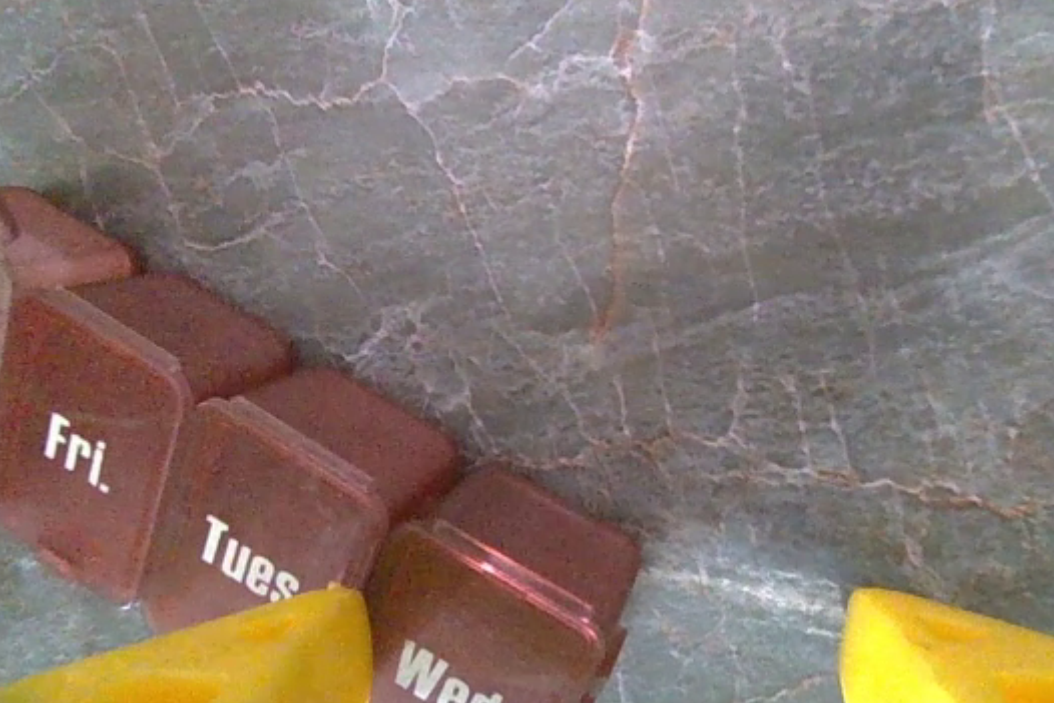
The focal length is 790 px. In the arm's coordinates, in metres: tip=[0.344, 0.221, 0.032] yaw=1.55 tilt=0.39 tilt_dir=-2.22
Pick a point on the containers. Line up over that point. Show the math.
Containers: at (257, 479)
Spot straight below the gripper: (608, 626)
Error right in the image ≈ -0.040 m
Error up in the image ≈ 0.017 m
Image right, in the arm's axes = (cos(yaw), sin(yaw)) = (cos(1.55), sin(1.55)) = (0.021, 1.000)
Image up, in the arm's axes = (-sin(yaw), cos(yaw)) = (-1.000, 0.021)
Move = error right × image right + error up × image up = -0.040 × (0.021, 1.000) + 0.017 × (-1.000, 0.021) = (-0.018, -0.040) m
Goal = tip + move = (0.344, 0.221) + (-0.018, -0.040) = (0.326, 0.181) m
Length of the move = √((-0.018)² + (-0.040)²) = 0.044 m
Lined up to begin with (within 0.02 m)? 0.044 ≥ 0.02, so no
